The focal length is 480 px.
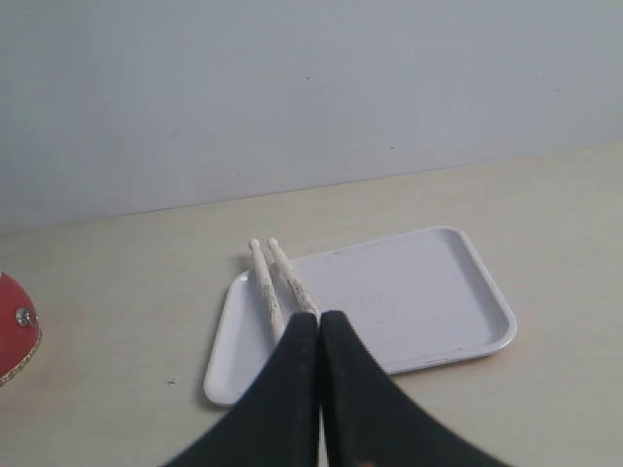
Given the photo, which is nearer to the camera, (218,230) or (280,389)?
(280,389)

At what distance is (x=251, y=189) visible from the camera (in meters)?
0.764

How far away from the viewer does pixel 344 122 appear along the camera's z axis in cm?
66.6

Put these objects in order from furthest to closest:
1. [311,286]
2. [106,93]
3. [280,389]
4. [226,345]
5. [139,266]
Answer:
[106,93] > [139,266] > [311,286] > [226,345] > [280,389]

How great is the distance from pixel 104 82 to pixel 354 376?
29.06 inches

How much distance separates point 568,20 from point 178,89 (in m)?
0.502

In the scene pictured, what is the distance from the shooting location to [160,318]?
0.533 m

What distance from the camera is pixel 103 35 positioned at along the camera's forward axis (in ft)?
2.212

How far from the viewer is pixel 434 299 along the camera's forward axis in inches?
16.98

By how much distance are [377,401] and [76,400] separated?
46.1 cm

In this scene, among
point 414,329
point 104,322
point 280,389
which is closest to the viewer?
point 280,389

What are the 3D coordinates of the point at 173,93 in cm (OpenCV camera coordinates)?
(-19.8, -17.7, 70.1)

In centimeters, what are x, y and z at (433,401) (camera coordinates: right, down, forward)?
(8.8, 13.2, 34.4)

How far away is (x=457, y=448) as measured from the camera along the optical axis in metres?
0.064

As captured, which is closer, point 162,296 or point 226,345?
point 226,345

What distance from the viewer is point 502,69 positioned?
22.94 inches

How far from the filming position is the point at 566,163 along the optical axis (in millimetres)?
594

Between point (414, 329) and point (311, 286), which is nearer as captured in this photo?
point (414, 329)

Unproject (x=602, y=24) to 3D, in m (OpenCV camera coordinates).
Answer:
(0.323, -0.211, 0.534)

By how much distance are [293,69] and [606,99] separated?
0.385 metres

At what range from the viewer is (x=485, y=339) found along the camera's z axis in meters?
0.375

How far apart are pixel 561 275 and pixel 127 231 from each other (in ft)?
2.059

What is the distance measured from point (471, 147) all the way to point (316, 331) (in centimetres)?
59.4
